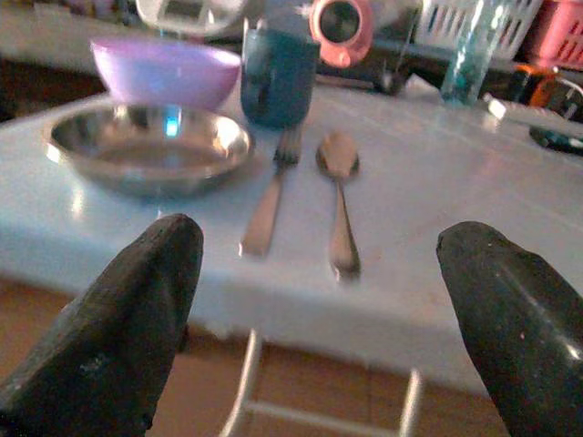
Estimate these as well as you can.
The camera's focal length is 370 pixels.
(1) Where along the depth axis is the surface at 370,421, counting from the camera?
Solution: I'd estimate 0.831 m.
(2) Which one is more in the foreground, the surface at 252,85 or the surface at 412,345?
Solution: It looks like the surface at 412,345 is nearer.
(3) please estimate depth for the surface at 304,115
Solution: About 0.390 m from the camera.
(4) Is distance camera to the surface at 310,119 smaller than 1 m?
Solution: yes
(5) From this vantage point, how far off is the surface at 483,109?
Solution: About 0.678 m from the camera.
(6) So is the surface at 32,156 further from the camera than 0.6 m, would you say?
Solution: no
